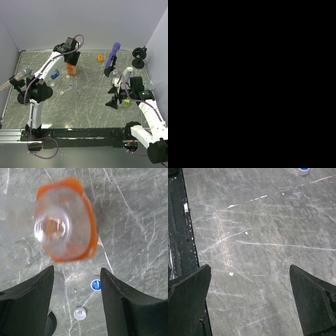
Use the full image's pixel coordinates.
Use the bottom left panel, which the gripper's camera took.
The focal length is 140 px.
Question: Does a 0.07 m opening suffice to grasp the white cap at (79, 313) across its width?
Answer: yes

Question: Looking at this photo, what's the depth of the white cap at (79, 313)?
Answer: approx. 0.351 m

